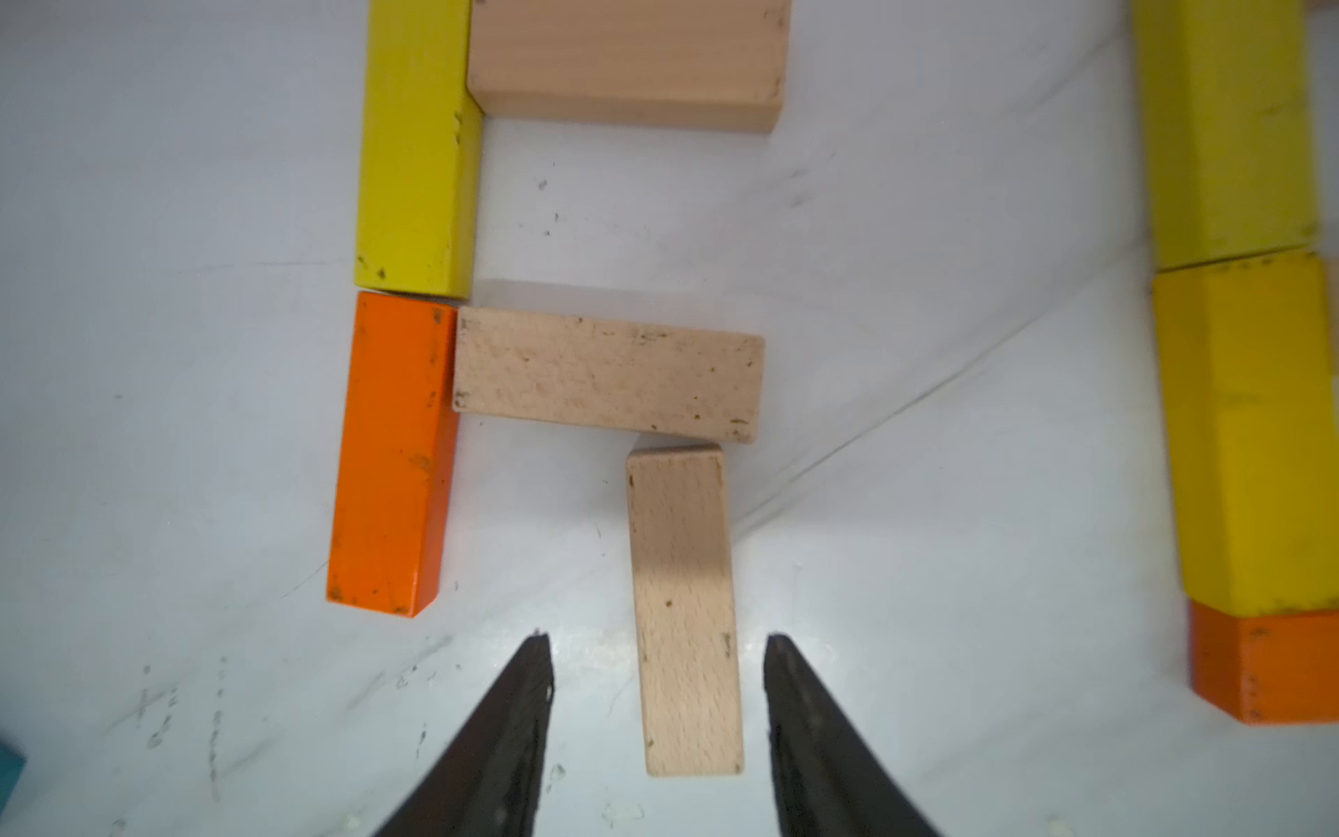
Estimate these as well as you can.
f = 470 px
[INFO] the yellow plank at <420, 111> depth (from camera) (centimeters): 12.6
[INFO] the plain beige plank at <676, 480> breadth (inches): 1.1
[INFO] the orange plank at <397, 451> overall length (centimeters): 8.3
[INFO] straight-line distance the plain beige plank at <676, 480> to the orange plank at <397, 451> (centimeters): 7.8
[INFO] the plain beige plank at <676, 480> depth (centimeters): 12.8
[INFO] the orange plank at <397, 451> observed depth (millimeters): 131
